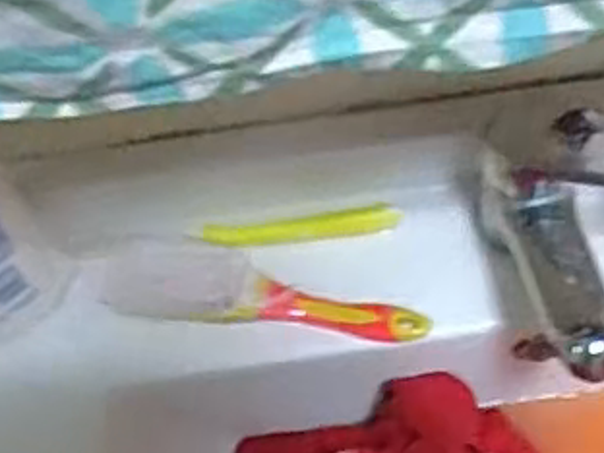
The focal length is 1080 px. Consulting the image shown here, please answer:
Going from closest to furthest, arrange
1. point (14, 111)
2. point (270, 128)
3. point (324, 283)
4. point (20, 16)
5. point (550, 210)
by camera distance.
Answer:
point (20, 16)
point (14, 111)
point (550, 210)
point (270, 128)
point (324, 283)

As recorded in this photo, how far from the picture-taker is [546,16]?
28.9 centimetres

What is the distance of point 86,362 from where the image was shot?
619mm

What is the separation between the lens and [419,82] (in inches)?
22.54

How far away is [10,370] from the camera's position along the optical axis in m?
0.61

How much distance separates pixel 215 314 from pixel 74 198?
104 millimetres

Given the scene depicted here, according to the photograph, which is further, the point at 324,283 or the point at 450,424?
the point at 324,283

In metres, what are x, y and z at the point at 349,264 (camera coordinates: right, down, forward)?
(0.031, 0.025, 0.709)

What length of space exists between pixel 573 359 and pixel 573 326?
1.5 cm

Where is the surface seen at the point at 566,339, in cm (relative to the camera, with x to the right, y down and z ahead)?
(11.9, 5.1, 47.7)

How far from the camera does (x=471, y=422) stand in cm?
55.7

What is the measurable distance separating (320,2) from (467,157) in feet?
0.93

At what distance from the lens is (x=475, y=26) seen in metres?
0.29

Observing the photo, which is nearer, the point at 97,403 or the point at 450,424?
the point at 450,424

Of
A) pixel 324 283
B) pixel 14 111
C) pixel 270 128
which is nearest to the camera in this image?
pixel 14 111

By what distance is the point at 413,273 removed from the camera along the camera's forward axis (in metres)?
0.71

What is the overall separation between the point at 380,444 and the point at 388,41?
297mm

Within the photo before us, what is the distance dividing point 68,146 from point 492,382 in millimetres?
279

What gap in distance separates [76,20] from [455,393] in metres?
0.37

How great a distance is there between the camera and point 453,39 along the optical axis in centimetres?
29.4

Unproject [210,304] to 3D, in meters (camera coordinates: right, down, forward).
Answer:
(-0.048, 0.041, 0.565)

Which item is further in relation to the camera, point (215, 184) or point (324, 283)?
point (324, 283)

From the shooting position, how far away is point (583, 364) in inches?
18.56
